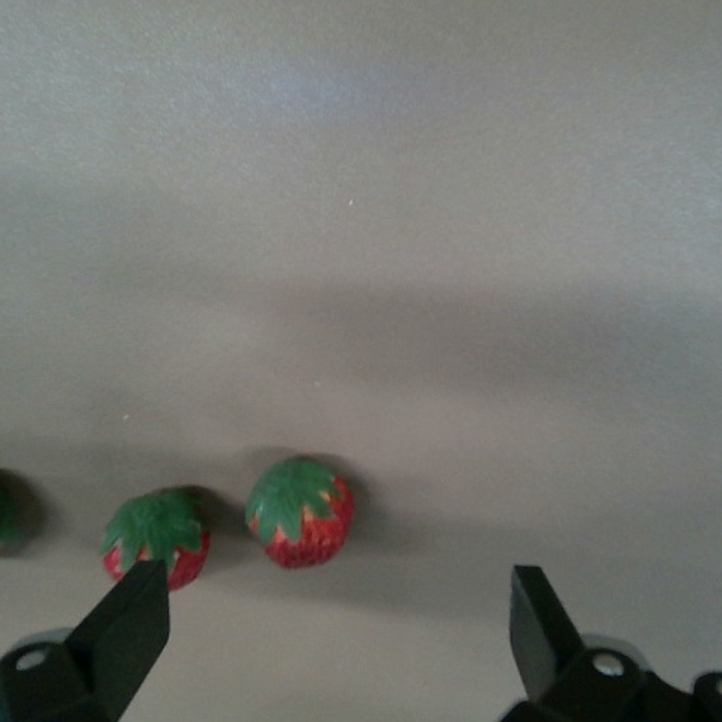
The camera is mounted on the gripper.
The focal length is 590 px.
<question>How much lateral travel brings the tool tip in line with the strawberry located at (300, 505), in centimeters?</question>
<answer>left: 1.3 cm</answer>
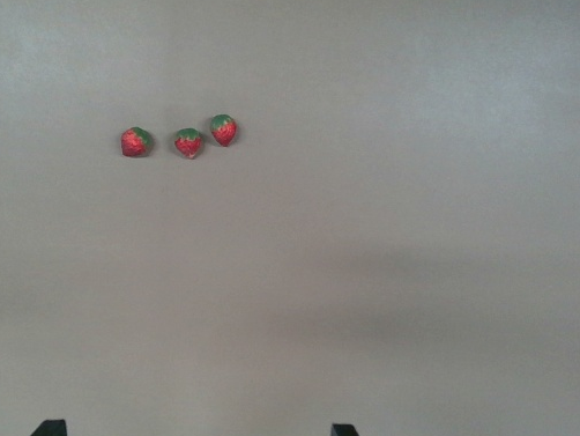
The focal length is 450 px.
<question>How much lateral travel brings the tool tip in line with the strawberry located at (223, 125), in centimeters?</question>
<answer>right: 0.3 cm</answer>
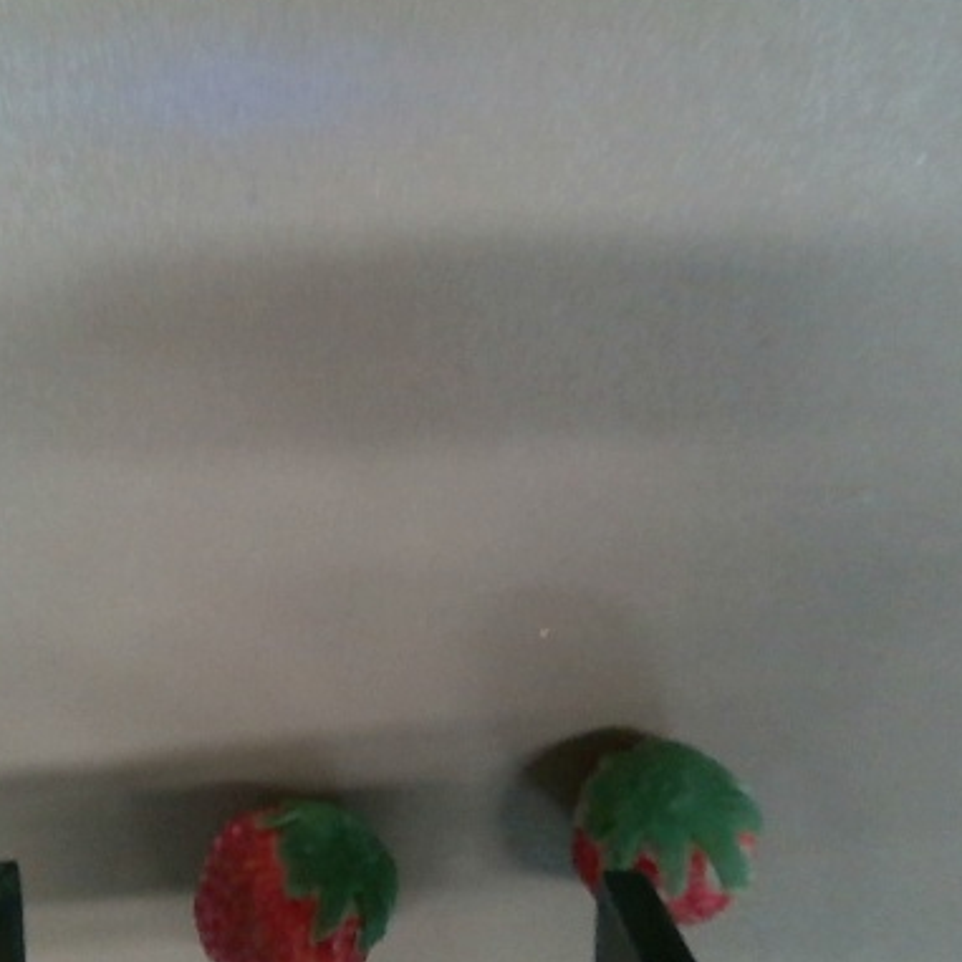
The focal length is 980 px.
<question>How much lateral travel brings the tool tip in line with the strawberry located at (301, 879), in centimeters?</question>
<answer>left: 0.2 cm</answer>
